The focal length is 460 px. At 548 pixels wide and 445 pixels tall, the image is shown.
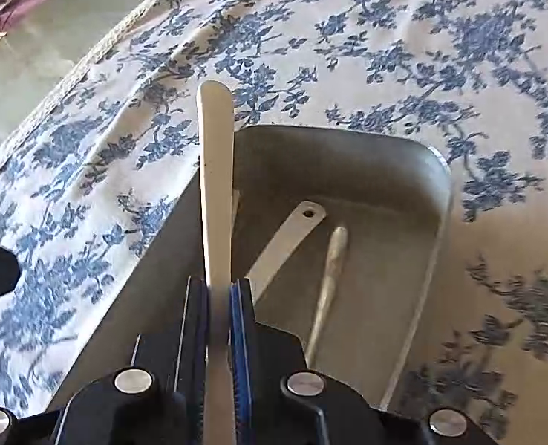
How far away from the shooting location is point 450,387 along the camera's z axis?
0.595 feet

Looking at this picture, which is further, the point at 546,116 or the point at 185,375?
the point at 546,116

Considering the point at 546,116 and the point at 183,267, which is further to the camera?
the point at 546,116

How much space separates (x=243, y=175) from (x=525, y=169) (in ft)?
0.54

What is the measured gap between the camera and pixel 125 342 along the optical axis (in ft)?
0.63

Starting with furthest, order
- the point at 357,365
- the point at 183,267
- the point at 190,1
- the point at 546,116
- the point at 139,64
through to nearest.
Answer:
1. the point at 190,1
2. the point at 139,64
3. the point at 546,116
4. the point at 183,267
5. the point at 357,365

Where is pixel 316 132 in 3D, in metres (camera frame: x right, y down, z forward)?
(0.022, -0.044, 0.224)

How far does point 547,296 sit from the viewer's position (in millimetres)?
191

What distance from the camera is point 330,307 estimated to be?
220 millimetres

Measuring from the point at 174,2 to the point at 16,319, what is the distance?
1.399 feet

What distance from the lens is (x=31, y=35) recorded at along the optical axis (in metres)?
0.64

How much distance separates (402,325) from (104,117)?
0.32m

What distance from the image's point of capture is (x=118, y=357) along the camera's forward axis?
19.0 centimetres

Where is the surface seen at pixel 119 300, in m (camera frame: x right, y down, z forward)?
(-0.066, 0.035, 0.189)

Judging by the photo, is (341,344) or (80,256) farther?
(80,256)

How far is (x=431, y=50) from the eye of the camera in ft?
1.06

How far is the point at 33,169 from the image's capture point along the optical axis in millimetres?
370

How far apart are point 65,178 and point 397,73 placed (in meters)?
0.27

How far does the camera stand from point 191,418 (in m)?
0.08

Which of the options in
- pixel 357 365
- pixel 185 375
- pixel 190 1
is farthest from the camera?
pixel 190 1

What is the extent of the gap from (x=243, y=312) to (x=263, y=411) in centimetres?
3.1

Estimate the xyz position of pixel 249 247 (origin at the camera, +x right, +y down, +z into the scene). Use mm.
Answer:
(-14, 14, 253)

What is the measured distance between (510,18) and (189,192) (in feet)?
1.02
